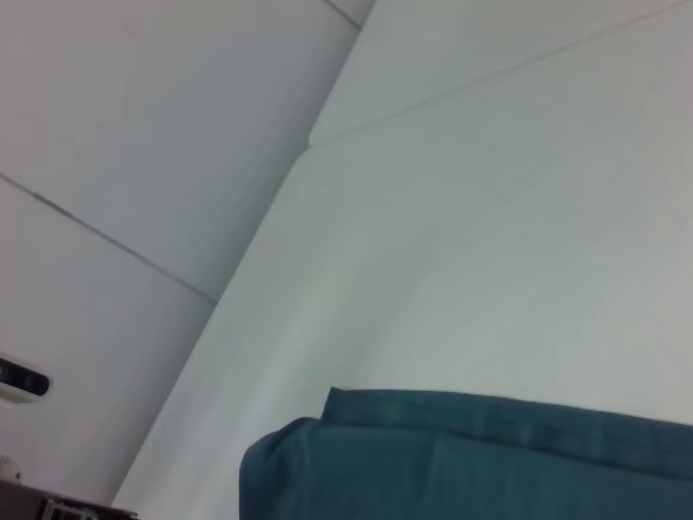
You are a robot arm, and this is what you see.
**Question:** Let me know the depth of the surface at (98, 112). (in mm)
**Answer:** ~1060 millimeters

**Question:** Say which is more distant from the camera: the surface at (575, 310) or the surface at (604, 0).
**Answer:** the surface at (604, 0)

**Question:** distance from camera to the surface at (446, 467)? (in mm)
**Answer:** ~463 millimeters

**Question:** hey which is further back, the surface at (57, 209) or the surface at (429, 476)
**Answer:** the surface at (57, 209)

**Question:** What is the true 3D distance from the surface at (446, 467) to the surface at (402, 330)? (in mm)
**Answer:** ~149 millimeters

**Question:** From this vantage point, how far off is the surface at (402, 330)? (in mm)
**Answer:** ~597 millimeters

